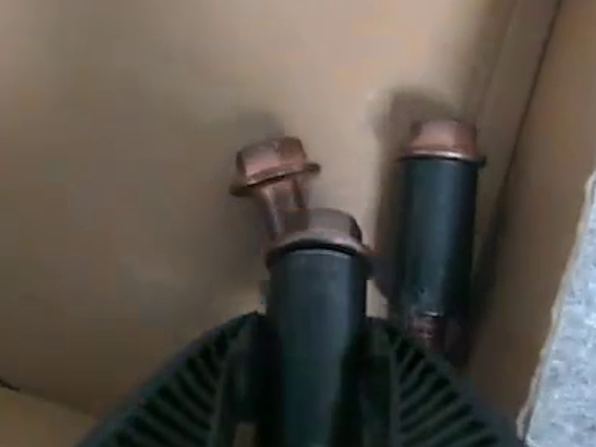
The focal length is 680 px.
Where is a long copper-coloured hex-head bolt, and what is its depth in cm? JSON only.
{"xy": [274, 169], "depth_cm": 14.9}
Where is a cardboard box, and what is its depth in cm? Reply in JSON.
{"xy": [66, 63], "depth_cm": 16.1}
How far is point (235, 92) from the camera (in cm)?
16.4
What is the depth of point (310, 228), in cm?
12.1
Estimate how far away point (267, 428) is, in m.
0.114
